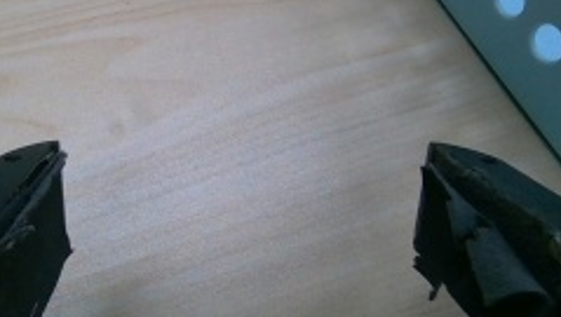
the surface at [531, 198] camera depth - 3.2 inches
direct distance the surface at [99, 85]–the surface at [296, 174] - 2.4 inches
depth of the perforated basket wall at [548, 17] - 5.0 inches
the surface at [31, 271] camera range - 2.9 inches
